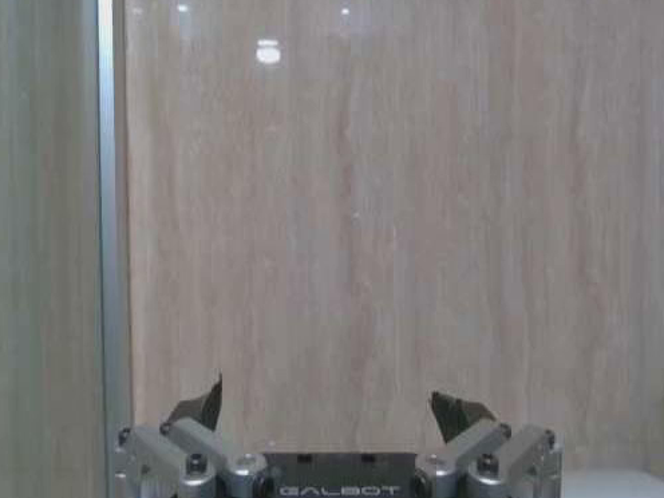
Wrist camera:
Query: Range to the spot at (91, 268)? Tell me briefly.
Result: Roughly 60.8 cm from the viewpoint.
Query: Range to the spot at (521, 26)? Tell me briefly.
Result: Roughly 76.0 cm from the viewpoint.
Query: Range to the spot at (498, 111)? Tell me briefly.
Result: Roughly 74.6 cm from the viewpoint.
Query: Range to the spot at (649, 151)? Tell me briefly.
Result: Roughly 76.2 cm from the viewpoint.
Query: Range to the spot at (482, 296)? Tell me briefly.
Result: Roughly 72.2 cm from the viewpoint.
